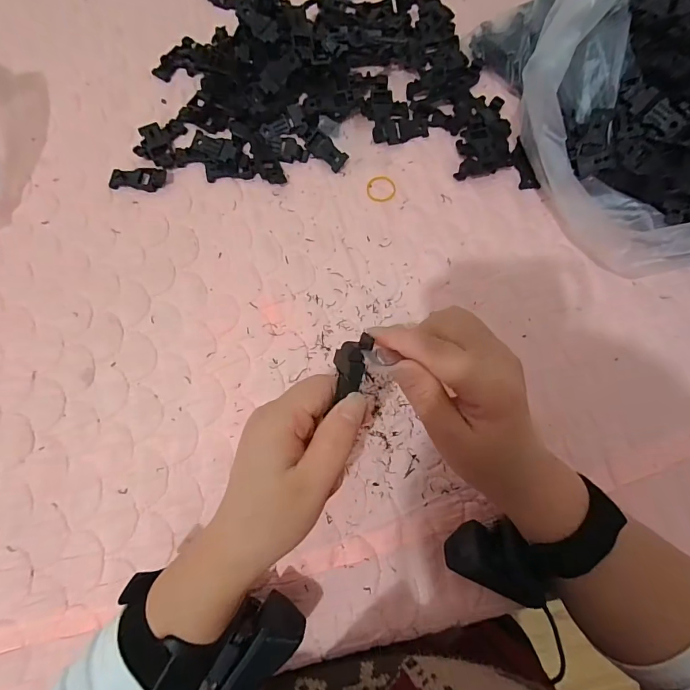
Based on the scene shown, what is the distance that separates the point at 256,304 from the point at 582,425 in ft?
0.94

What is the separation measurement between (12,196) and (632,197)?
568mm

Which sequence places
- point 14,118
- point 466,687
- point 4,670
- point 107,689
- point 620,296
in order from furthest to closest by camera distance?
point 14,118 > point 620,296 > point 4,670 > point 466,687 > point 107,689

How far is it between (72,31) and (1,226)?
0.26 m

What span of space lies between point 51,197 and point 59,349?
0.16 meters

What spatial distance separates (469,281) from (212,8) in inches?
17.40

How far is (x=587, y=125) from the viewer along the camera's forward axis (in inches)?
14.62

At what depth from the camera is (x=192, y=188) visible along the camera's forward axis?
38.3 cm

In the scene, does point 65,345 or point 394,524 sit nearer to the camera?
point 394,524

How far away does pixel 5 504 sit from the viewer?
29.3 centimetres

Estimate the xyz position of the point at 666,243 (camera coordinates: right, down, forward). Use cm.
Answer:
(25.3, -8.0, 31.4)

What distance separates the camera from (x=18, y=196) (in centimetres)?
37.8

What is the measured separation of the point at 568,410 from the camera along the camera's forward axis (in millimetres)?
325

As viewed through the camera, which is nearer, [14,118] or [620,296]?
[620,296]

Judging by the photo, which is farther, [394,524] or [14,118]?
[14,118]

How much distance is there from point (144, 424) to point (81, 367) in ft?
0.24

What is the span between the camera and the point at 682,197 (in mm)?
330

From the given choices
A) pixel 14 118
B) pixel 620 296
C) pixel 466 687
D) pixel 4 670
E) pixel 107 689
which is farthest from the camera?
pixel 14 118

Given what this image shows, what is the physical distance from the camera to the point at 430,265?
0.36m

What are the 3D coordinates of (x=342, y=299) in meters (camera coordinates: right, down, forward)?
(-0.002, -0.039, 0.347)

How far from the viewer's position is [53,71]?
429 millimetres

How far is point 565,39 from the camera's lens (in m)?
0.30

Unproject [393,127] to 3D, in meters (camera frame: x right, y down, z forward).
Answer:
(0.048, -0.216, 0.396)
